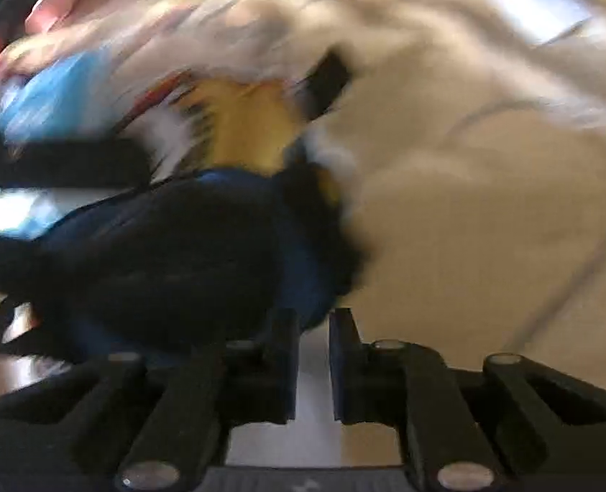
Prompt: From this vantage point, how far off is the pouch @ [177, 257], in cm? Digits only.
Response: 20

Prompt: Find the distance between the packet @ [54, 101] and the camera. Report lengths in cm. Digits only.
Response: 26

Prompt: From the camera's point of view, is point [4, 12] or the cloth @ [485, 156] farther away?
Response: point [4, 12]

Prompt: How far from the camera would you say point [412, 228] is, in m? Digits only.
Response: 0.21

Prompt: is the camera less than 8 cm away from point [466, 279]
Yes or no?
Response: no

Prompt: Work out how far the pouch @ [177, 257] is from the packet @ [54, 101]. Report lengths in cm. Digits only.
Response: 13

